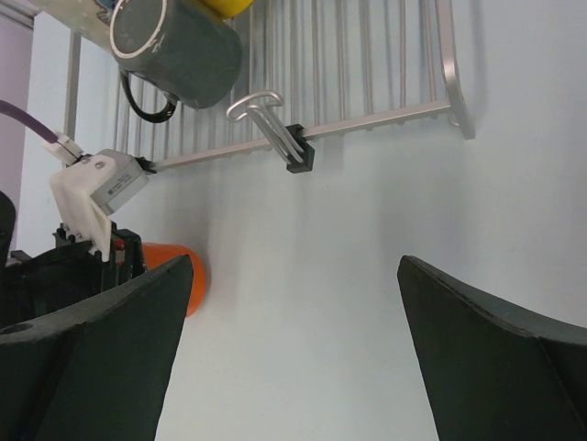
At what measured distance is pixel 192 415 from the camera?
39.7 centimetres

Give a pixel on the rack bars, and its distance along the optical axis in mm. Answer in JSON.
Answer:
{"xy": [367, 55], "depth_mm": 329}

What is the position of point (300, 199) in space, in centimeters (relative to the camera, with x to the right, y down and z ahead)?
(0.3, -2.2, 35.2)

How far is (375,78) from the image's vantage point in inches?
12.74

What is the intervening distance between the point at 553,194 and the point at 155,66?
0.322 meters

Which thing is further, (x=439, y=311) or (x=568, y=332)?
(x=439, y=311)

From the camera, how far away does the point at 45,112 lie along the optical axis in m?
0.641

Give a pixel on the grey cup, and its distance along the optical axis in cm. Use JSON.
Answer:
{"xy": [179, 46], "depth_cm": 29.4}

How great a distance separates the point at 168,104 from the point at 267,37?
0.131 metres

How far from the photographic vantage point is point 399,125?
30.8 centimetres

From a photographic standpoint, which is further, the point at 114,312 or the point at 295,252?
the point at 295,252

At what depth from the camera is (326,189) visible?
33.8cm

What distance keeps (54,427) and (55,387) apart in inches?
0.41

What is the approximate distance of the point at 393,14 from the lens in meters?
0.320

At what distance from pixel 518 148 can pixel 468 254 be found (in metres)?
0.086

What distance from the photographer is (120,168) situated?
254mm

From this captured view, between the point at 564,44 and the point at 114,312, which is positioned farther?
the point at 564,44

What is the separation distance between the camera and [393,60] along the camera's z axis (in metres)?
0.316

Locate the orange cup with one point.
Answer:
(199, 275)

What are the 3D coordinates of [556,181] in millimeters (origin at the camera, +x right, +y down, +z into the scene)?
(181, -29, 248)
